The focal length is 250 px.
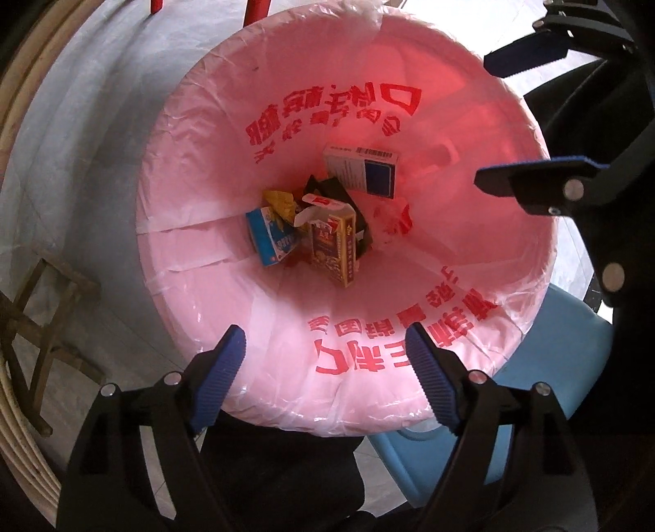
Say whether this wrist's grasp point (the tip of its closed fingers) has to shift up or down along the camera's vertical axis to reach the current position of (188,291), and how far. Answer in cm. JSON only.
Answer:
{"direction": "up", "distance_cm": 2.1}

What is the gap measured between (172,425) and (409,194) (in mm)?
297

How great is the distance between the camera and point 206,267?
0.141 m

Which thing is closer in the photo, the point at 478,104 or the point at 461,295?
the point at 478,104

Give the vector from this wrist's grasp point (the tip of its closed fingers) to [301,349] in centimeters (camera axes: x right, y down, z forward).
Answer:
(-1.8, 2.7, 4.3)

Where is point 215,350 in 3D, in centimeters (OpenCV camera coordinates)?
(-4.5, 3.5, 9.0)

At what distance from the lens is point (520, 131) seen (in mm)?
114

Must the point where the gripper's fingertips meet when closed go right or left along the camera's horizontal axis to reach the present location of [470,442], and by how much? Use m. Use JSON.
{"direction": "right", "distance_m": 0.036}

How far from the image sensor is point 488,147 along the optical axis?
149 millimetres

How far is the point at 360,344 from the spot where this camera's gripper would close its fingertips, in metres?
0.081

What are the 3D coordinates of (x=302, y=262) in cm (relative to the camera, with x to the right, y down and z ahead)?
(-3.2, -0.2, 32.7)

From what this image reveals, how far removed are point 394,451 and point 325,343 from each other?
0.740ft

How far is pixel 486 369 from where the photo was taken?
132 millimetres

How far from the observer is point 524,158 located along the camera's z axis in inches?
4.89

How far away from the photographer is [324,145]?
0.841 ft

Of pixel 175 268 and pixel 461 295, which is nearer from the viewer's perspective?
pixel 175 268

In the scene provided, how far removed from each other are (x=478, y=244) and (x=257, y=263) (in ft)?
0.677

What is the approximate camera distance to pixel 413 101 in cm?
16.4

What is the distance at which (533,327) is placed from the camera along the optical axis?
0.211 meters

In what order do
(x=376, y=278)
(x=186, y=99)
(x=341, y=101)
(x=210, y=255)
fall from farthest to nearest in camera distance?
1. (x=376, y=278)
2. (x=341, y=101)
3. (x=210, y=255)
4. (x=186, y=99)

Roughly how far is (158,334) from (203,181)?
1.250ft

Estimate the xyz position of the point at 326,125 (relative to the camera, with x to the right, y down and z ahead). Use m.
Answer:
(-0.001, -0.134, 0.219)

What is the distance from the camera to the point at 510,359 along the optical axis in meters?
0.216

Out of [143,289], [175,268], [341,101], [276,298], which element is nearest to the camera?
[175,268]

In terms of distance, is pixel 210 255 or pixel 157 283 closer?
pixel 157 283

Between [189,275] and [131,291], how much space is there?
0.366 metres

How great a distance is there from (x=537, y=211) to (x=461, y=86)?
0.393 feet
